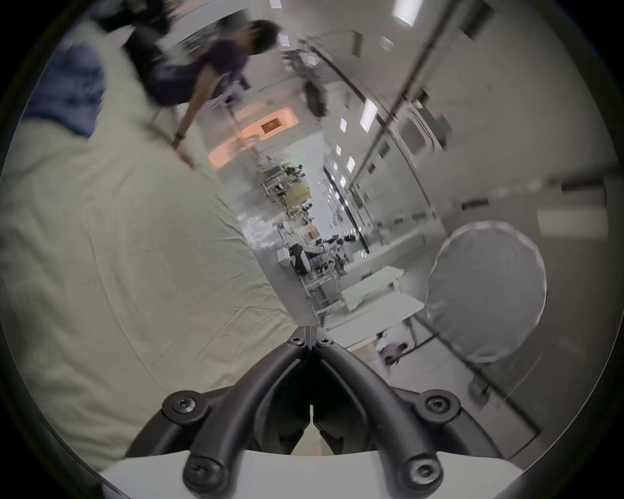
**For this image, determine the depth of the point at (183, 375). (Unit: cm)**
26.2cm.

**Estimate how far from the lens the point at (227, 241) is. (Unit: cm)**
74.5cm.

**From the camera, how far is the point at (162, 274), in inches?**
12.7in.

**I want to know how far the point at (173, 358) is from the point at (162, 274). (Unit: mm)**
183mm.

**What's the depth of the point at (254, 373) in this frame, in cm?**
6.3cm.

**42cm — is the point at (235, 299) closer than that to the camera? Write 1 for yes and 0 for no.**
0

